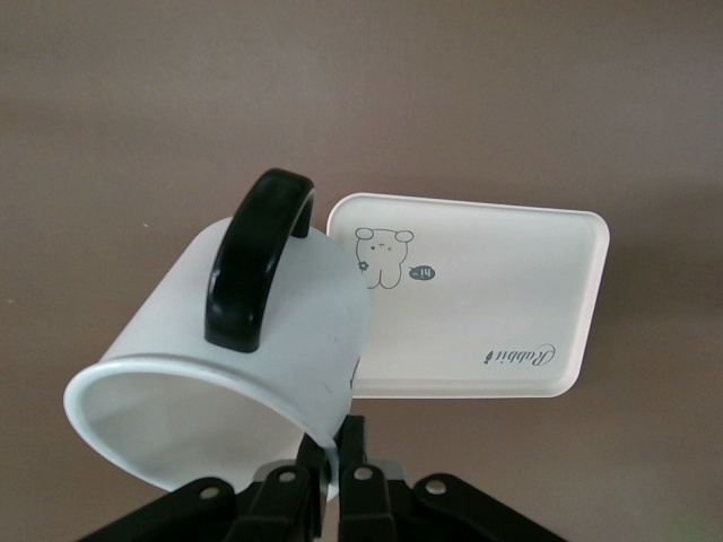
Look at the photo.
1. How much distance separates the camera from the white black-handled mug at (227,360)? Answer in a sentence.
It's about 5.2 inches away.
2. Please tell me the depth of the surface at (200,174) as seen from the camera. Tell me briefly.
Somewhere near 15.9 inches.
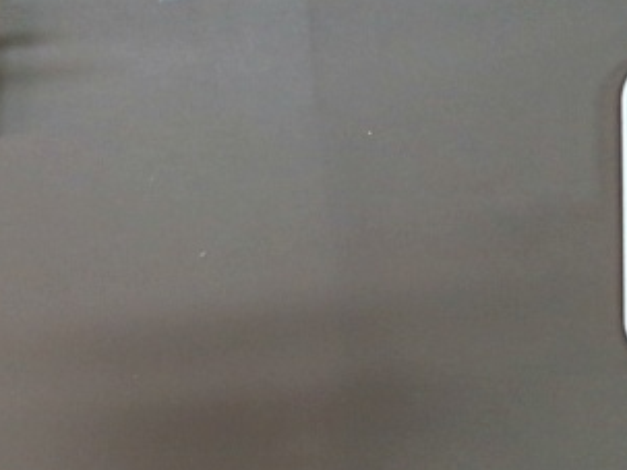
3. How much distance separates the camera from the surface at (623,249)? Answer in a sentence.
It's about 23.3 inches away.
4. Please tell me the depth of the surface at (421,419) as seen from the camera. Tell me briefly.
Somewhere near 23.4 inches.
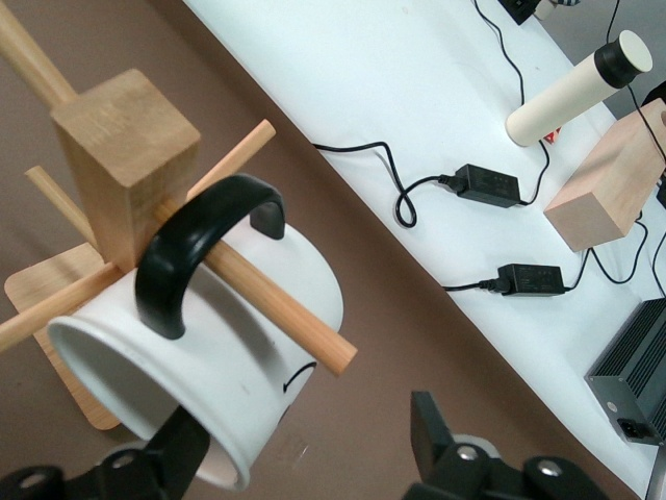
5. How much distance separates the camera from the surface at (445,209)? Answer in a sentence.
It's about 23.9 inches away.
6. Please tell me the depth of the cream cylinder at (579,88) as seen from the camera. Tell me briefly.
Somewhere near 24.0 inches.
